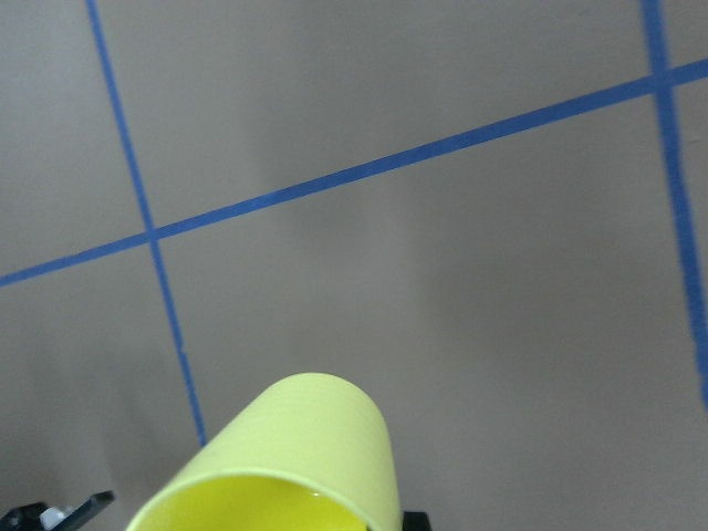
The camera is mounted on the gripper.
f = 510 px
Q: What is the distance between the camera and the spot at pixel [55, 227]? Answer in m.
A: 0.494 m
Q: Determine whether the spot at pixel [249, 39] is positioned farther from the camera than the spot at pixel [608, 403]. Return a boolean.
A: true
Q: Tell me the distance from the camera to the spot at pixel [158, 166]. Answer in m.
A: 0.438 m
Q: The spot at pixel [164, 346] — depth? Answer in m.
A: 0.466 m
Q: Tell me the distance from the viewpoint to the spot at pixel [284, 293]. Answer in m.
A: 0.412 m
Q: Please report the distance between the lens and the spot at pixel [696, 415]. Answer in m.
A: 0.317 m
